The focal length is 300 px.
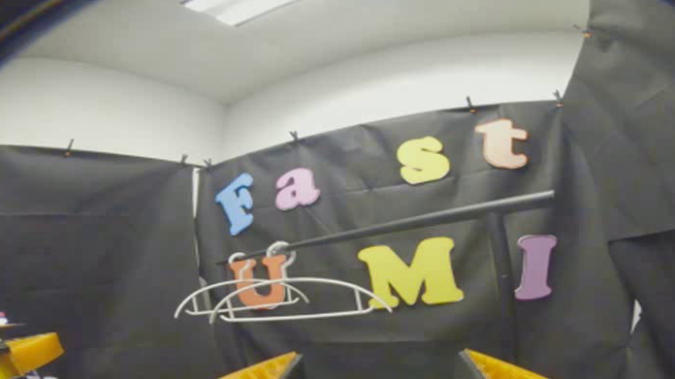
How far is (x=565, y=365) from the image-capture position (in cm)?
59.2

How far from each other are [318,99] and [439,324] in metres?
1.372

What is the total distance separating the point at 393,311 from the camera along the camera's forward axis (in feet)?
3.175

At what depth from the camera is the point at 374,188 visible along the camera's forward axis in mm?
1091

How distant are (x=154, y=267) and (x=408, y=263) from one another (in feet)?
3.558

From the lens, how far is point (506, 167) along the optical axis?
2.876 feet

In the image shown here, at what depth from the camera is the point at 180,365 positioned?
37.06 inches

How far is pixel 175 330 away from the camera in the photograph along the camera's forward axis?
1.000 metres

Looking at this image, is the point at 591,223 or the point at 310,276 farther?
the point at 310,276

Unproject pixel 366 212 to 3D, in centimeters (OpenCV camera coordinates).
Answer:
(10.5, 9.8, 108.4)

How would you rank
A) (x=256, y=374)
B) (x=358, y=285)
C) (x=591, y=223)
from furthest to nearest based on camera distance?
1. (x=358, y=285)
2. (x=591, y=223)
3. (x=256, y=374)

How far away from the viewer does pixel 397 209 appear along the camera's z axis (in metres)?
1.037

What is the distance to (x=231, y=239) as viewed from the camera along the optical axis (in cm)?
135.8

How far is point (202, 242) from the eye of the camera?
140.9cm

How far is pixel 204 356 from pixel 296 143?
1155 mm

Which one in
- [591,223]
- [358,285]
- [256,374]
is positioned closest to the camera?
[256,374]

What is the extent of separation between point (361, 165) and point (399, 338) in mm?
765

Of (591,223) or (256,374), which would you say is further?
(591,223)

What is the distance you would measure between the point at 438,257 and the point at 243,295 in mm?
887

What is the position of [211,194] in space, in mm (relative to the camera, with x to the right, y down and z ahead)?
(-667, -15, 1461)

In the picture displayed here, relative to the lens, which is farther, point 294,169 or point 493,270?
point 294,169

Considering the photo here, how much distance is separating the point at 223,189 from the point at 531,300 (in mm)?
1463

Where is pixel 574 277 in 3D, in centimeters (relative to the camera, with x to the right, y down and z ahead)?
(77.0, 26.4, 67.8)
